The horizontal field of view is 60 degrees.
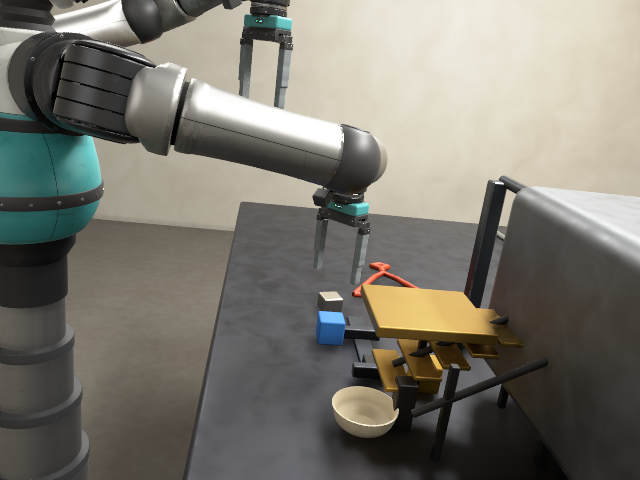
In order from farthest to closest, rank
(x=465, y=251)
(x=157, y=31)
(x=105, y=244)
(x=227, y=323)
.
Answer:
(x=105, y=244) > (x=465, y=251) > (x=227, y=323) > (x=157, y=31)

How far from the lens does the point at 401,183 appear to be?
13.994ft

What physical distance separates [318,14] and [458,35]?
1010 millimetres

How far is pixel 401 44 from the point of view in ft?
12.956

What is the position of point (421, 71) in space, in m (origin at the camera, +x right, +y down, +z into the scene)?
(0.734, -1.218, 4.018)

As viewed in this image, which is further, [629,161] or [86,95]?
[629,161]

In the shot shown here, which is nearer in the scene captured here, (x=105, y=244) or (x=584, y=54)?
(x=105, y=244)

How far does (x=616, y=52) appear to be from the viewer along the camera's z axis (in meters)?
4.094

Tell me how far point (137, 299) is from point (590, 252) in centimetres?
262.6

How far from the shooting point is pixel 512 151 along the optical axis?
426.1 cm

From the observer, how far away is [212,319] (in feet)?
9.267

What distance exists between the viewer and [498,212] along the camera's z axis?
1199mm

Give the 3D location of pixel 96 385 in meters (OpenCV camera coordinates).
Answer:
(-0.873, 0.569, 2.173)

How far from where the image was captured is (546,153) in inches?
168.84

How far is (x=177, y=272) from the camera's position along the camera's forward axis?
3357 millimetres

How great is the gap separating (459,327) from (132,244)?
3255 millimetres

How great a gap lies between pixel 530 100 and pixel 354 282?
3.652 m

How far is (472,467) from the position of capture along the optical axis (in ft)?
2.569

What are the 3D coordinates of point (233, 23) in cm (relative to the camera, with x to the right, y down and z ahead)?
(-59.3, -148.5, 381.3)

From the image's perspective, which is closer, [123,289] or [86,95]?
[86,95]

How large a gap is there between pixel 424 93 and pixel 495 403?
343.2 cm

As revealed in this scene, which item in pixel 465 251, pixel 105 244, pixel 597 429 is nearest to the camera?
pixel 597 429

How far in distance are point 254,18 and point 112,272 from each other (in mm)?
2602
